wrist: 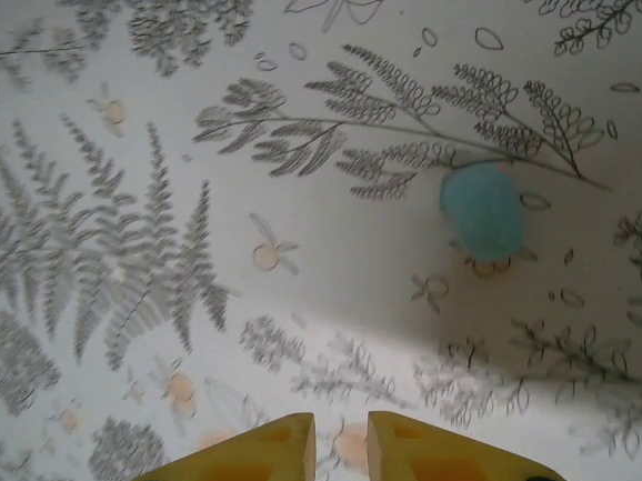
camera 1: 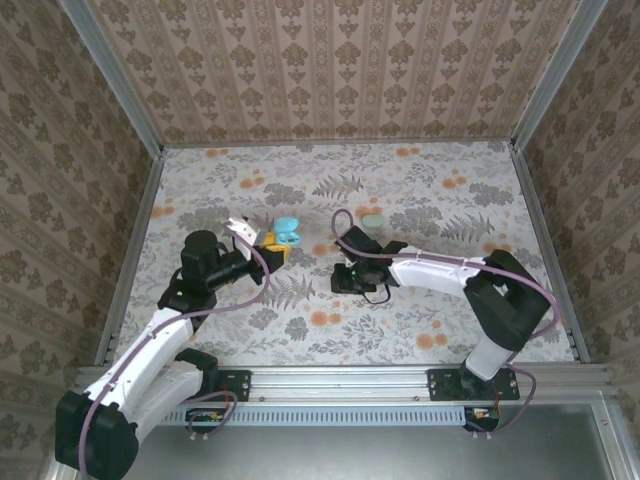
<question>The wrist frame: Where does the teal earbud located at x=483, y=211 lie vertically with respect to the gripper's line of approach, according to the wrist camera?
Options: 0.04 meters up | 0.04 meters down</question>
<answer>0.04 meters up</answer>
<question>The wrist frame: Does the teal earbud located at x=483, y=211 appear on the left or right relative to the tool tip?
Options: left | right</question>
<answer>right</answer>
